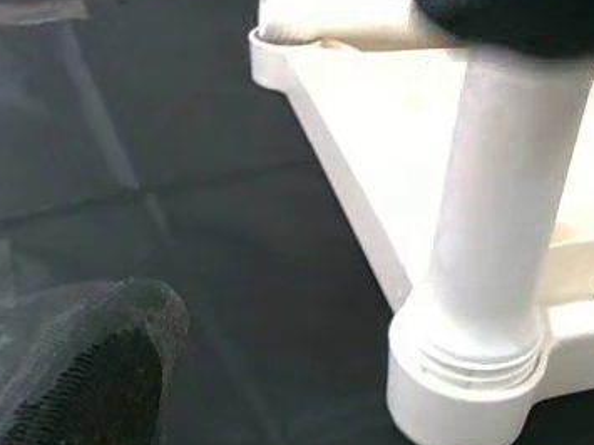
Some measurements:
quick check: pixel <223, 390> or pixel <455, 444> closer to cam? pixel <455, 444>
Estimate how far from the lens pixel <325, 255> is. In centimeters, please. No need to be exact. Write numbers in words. thirty-four centimetres
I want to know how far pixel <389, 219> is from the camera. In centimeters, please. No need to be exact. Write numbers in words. thirty centimetres
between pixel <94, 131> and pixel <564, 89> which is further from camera pixel <94, 131>
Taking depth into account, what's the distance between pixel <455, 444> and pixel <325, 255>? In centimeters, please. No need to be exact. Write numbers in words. thirteen centimetres
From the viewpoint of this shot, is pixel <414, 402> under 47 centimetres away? yep
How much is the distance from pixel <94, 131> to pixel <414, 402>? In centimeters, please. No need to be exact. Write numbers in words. twenty-nine centimetres
